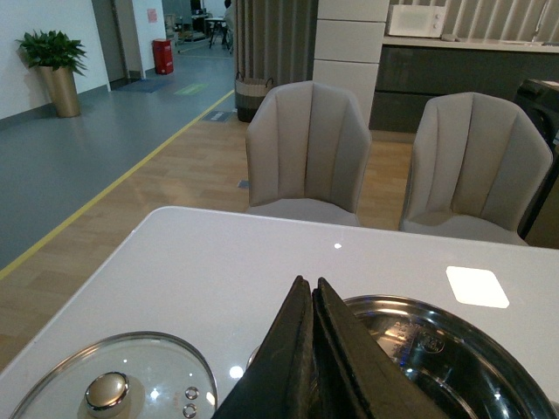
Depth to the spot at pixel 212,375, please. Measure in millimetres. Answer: 465 mm.
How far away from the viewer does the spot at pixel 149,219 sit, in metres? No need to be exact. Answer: 0.81 m.
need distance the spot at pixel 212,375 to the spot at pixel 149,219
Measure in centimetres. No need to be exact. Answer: 46 cm.
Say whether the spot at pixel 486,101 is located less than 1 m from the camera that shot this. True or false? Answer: False.
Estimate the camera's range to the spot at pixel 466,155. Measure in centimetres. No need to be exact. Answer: 134 cm.
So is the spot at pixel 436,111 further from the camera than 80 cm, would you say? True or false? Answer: True.
